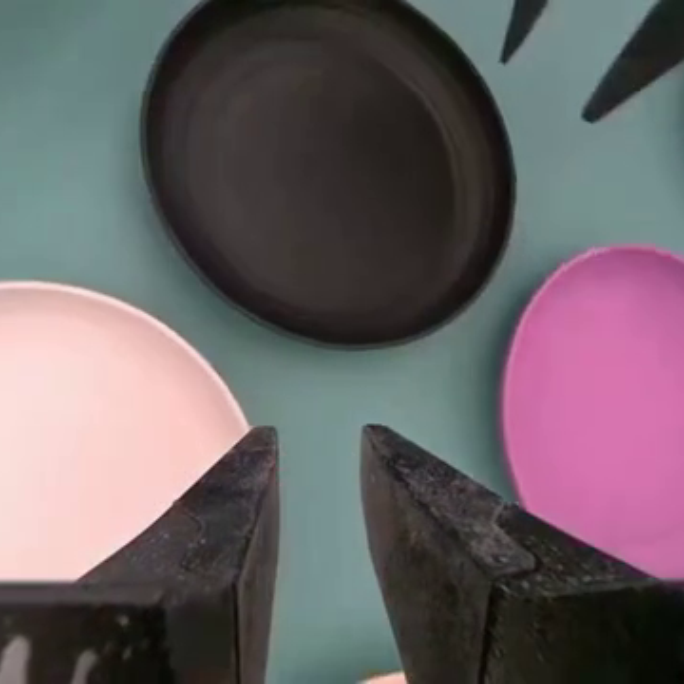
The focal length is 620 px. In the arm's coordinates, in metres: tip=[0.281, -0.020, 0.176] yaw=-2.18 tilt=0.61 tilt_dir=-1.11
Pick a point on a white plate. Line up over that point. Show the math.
White plate: pixel (0, 428)
Where the gripper would land: (166, 459)
Offset right in the image: about -0.068 m
Offset up in the image: about 0.012 m
Image right, in the arm's axes = (cos(yaw), sin(yaw)) = (cos(-2.18), sin(-2.18)) = (-0.572, -0.820)
Image up, in the arm's axes = (-sin(yaw), cos(yaw)) = (0.820, -0.572)
Move = offset right * image right + offset up * image up = -0.068 * (-0.572, -0.820) + 0.012 * (0.820, -0.572) = (0.049, 0.049) m
Goal = tip + move = (0.281, -0.020) + (0.049, 0.049) = (0.330, 0.029) m
Distance to move = sqrt(0.049^2 + 0.049^2) = 0.069 m
Lined up already (within 0.02 m)? 0.069 >= 0.02, so no
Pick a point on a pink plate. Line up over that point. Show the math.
Pink plate: pixel (646, 428)
Where the gripper would land: (166, 459)
Offset right in the image: about 0.269 m
Offset up in the image: about 0.017 m
Image right, in the arm's axes = (cos(yaw), sin(yaw)) = (cos(-2.18), sin(-2.18)) = (-0.572, -0.820)
Image up, in the arm's axes = (-sin(yaw), cos(yaw)) = (0.820, -0.572)
Move = offset right * image right + offset up * image up = 0.269 * (-0.572, -0.820) + 0.017 * (0.820, -0.572) = (-0.140, -0.230) m
Goal = tip + move = (0.281, -0.020) + (-0.140, -0.230) = (0.141, -0.250) m
Distance to move = sqrt((-0.140)^2 + (-0.230)^2) = 0.269 m
Lined up already (within 0.02 m)? 0.269 >= 0.02, so no
